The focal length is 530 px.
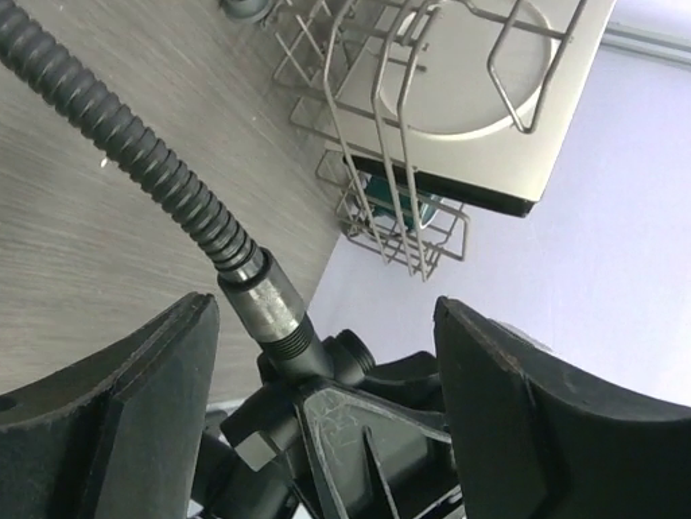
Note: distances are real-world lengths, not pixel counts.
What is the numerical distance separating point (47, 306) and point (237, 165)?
0.206 m

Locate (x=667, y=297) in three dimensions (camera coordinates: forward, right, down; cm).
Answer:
(74.5, 45.2, 5.3)

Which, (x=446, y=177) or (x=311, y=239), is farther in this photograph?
(x=311, y=239)

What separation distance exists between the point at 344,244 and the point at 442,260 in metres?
0.157

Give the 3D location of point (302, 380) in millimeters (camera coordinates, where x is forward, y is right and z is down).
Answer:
(196, -16, 45)

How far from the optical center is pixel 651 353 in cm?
73.9

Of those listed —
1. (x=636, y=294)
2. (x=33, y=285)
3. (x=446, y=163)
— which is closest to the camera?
(x=33, y=285)

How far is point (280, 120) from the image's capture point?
520mm

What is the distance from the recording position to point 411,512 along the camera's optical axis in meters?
0.229

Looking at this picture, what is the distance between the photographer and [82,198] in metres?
0.326

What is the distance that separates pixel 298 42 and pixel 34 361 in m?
0.300

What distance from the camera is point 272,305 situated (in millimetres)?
167

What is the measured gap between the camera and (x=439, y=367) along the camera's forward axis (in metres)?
0.145

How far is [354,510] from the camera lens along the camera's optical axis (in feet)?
0.733

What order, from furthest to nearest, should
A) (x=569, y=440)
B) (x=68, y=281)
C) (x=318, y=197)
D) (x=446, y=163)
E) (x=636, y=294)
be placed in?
(x=636, y=294)
(x=318, y=197)
(x=446, y=163)
(x=68, y=281)
(x=569, y=440)

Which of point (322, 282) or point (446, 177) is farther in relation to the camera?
point (322, 282)

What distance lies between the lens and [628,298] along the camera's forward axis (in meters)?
0.756

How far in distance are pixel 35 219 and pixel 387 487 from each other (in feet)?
0.792

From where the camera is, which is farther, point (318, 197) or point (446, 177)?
point (318, 197)

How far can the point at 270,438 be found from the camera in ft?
0.659

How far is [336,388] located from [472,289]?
2.080ft

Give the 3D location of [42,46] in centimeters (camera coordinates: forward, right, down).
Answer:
(11.6, -6.9, -4.8)

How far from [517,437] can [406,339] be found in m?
0.727
